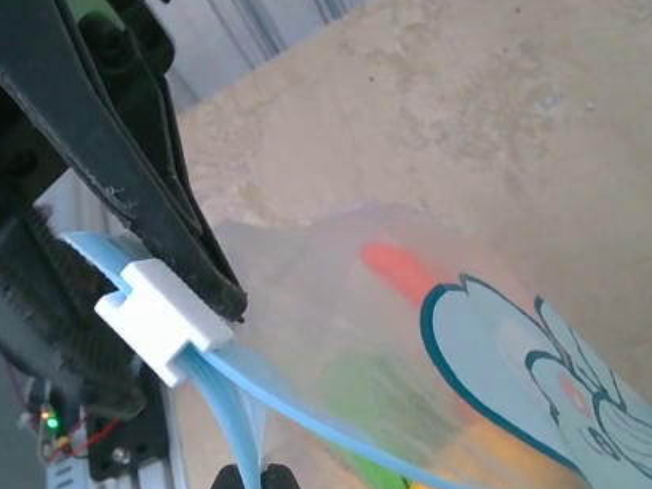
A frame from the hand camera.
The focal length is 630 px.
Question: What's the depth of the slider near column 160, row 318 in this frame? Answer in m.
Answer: 0.085

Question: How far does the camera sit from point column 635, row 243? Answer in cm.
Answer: 41.3

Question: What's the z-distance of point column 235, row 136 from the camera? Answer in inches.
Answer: 24.1

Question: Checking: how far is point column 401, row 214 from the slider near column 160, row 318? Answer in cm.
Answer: 39.9

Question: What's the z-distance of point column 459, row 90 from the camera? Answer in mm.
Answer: 532

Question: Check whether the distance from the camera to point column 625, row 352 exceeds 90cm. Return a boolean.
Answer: False

